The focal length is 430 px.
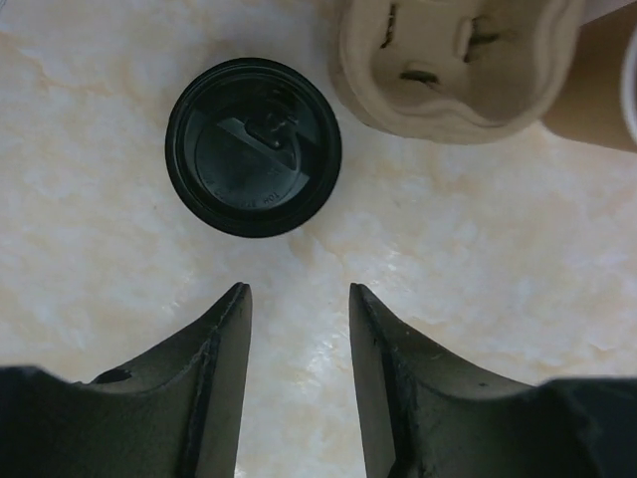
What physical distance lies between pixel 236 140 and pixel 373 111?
0.267 feet

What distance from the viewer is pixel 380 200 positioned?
281mm

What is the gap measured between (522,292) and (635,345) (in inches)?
4.61

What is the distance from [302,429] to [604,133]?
26.7cm

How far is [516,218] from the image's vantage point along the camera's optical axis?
0.301 metres

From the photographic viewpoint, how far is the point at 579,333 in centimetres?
33.6

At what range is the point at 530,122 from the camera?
8.08 inches

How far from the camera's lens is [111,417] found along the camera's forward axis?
0.149 feet

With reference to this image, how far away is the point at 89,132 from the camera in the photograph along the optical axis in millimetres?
239

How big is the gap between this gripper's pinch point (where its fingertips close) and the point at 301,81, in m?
0.127

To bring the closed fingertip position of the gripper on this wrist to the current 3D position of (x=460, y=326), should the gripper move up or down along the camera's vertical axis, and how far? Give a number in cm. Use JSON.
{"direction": "down", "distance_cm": 4.4}

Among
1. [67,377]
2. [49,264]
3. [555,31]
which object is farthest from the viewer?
[67,377]

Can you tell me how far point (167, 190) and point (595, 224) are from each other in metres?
0.295

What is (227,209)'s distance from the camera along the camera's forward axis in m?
0.238

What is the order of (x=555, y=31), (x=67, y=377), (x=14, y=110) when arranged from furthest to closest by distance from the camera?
(x=67, y=377)
(x=14, y=110)
(x=555, y=31)

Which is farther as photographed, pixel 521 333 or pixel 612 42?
pixel 521 333

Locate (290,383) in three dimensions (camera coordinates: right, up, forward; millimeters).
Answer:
(-20, -103, 304)

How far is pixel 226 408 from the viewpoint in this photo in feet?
0.329

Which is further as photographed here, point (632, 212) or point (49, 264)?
point (632, 212)

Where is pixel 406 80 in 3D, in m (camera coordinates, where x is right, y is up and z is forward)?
(0.046, 0.083, 0.228)

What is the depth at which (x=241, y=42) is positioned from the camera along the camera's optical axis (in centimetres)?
24.2

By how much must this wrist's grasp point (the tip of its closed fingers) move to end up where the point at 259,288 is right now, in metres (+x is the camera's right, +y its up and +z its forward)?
(-0.033, -0.013, 0.133)

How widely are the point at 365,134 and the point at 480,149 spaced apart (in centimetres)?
7.8

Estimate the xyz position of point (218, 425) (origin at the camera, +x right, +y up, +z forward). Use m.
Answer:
(-0.022, -0.040, 0.091)

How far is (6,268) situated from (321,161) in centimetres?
20.1

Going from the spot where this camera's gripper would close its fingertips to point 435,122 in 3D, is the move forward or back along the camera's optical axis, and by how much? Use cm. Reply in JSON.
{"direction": "forward", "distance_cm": 4.6}

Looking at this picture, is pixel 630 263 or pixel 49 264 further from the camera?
pixel 630 263
